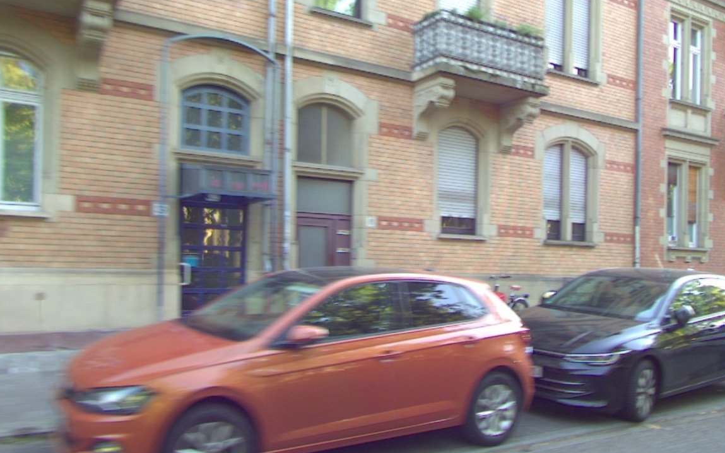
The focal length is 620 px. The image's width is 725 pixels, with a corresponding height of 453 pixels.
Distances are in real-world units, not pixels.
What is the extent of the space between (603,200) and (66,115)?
11727 millimetres

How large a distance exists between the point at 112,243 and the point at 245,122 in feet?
9.38

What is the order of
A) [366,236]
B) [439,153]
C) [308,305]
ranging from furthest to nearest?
1. [439,153]
2. [366,236]
3. [308,305]

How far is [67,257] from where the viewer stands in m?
8.55

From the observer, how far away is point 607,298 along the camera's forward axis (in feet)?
23.5

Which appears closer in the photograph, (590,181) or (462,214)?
(462,214)

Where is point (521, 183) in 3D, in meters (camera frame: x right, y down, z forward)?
(3.39, -0.86, 13.47)

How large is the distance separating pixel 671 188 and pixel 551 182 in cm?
467

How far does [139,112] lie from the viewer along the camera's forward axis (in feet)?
30.1

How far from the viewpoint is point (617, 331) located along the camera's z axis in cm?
627

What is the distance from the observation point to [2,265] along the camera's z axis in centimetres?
810

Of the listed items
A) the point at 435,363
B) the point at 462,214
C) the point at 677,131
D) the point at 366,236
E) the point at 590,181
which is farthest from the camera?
the point at 677,131

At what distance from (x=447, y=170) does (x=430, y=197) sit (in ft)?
2.78

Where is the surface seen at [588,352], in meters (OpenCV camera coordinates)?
(2.24, 1.22, 6.20)

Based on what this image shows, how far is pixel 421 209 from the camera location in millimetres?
11939

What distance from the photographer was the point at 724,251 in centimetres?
1771

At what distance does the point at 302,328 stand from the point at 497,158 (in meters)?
9.63

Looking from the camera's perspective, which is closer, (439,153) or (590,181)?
(439,153)

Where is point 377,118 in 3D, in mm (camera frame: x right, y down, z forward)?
(255, -1881, 11484)

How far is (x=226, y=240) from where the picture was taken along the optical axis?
11.2 meters

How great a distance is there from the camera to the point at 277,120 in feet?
34.1

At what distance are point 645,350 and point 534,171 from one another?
770 centimetres
